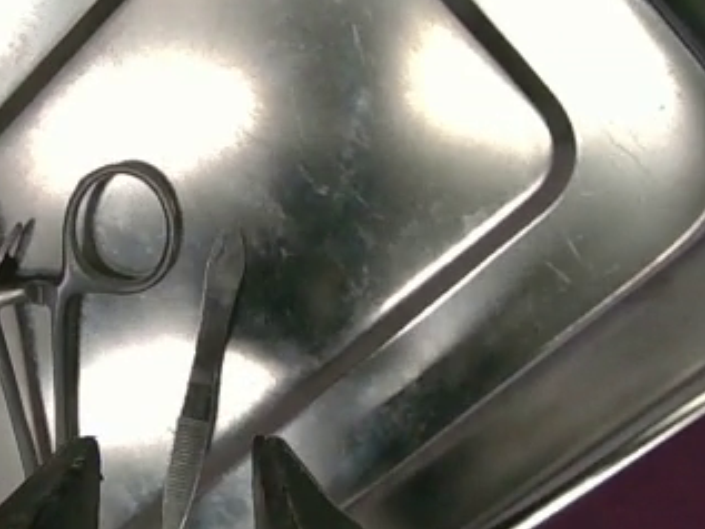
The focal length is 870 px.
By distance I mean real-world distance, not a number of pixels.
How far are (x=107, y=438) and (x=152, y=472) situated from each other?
0.013 metres

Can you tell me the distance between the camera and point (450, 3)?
0.581 feet

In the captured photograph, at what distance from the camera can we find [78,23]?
0.585 feet

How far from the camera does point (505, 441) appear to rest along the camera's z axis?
0.593 feet

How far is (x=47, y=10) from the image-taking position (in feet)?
0.583

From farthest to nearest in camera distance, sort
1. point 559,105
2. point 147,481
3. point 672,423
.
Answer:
point 147,481, point 559,105, point 672,423

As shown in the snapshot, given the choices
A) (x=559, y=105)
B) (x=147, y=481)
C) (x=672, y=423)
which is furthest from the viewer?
(x=147, y=481)

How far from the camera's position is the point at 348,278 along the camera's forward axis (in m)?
0.190

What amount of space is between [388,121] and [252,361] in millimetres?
60

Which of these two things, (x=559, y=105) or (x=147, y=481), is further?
(x=147, y=481)

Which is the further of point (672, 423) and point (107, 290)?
point (107, 290)

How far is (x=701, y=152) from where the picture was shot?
0.599 feet

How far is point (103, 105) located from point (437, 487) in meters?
0.108

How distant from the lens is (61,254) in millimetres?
190

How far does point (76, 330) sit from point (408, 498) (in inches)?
3.28

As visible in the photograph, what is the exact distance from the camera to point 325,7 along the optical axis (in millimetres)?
178

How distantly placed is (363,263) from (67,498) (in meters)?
0.096

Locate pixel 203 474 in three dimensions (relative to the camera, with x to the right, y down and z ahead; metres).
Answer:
(-0.035, 0.050, 0.201)

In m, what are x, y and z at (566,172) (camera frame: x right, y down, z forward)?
(0.042, -0.018, 0.184)

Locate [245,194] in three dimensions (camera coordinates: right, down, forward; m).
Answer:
(-0.023, -0.015, 0.186)

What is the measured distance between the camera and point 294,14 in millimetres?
178

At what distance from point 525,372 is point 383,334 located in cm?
3.1
